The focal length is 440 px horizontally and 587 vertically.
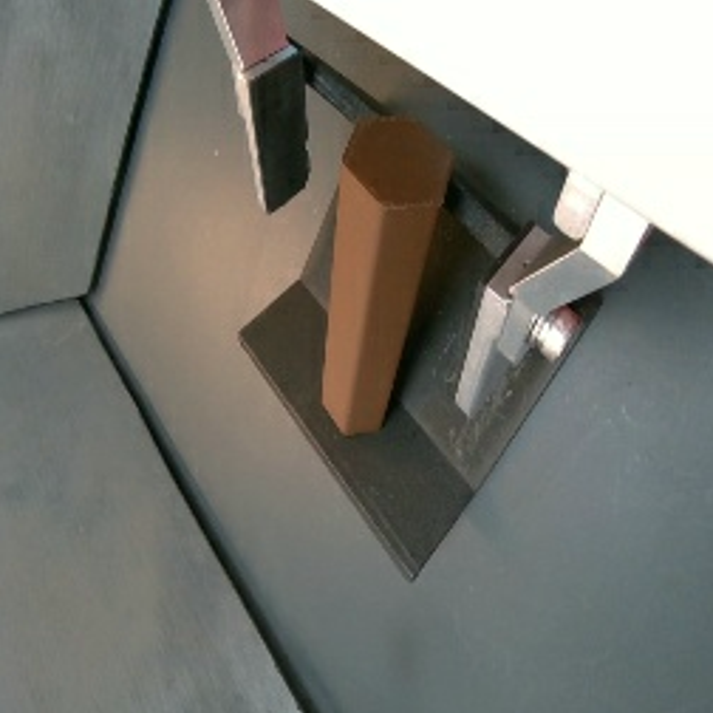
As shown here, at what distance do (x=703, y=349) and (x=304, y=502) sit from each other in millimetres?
191

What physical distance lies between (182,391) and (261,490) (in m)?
0.084

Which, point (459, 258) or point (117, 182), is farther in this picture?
point (117, 182)

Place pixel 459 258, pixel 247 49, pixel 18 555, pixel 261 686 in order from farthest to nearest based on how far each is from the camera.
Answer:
pixel 18 555 > pixel 261 686 > pixel 459 258 > pixel 247 49

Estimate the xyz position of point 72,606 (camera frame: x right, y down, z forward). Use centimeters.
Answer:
(-18.0, 11.9, 27.3)

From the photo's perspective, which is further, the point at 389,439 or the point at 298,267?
the point at 298,267

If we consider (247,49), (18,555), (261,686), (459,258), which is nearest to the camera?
(247,49)

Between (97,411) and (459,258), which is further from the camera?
(97,411)

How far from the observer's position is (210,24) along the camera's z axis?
26.5cm

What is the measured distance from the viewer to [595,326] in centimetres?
16.9

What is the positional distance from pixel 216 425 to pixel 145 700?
0.126m

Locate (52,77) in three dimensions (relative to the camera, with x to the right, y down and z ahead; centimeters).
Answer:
(-20.2, -13.9, 28.8)

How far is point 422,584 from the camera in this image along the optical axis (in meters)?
0.216

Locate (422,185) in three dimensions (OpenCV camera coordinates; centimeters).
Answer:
(1.8, -3.5, 12.1)

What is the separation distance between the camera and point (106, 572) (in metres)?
0.280

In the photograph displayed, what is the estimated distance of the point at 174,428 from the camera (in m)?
0.313

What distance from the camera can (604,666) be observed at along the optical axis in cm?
17.6

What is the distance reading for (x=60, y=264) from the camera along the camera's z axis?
1.115ft

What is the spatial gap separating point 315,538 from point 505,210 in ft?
0.538

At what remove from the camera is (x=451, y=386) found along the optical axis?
19.4cm

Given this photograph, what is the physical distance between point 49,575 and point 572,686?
306 mm

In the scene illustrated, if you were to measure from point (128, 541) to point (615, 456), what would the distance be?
0.284 metres

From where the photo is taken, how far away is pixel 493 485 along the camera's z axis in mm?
195
